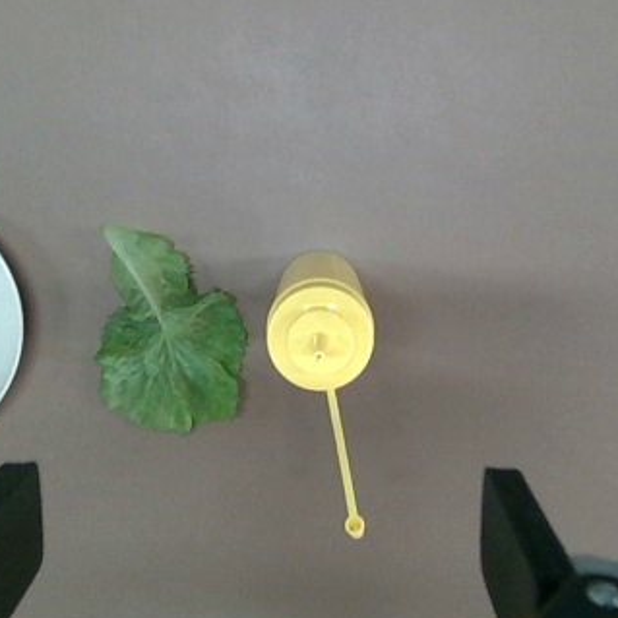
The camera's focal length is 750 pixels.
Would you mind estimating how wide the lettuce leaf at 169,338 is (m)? 0.111 m
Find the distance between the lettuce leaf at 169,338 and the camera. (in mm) 574 mm
